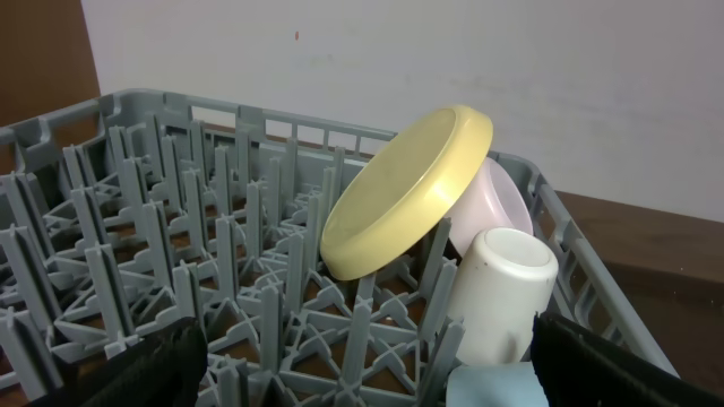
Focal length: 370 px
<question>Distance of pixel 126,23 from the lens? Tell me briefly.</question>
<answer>58.4 centimetres.</answer>
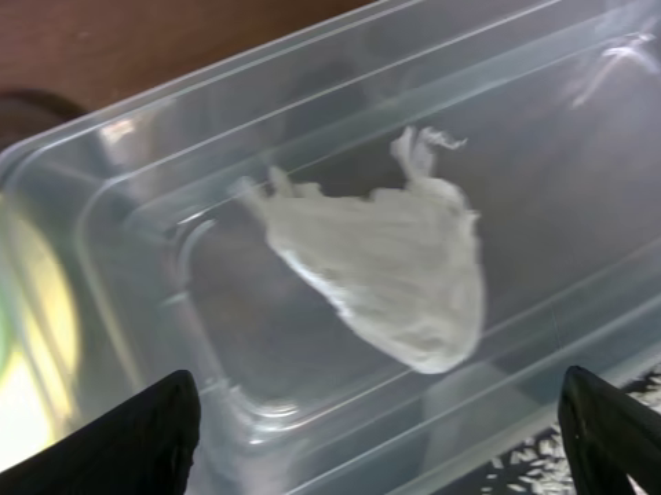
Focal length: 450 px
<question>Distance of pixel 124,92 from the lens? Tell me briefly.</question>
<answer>23.5 centimetres.</answer>
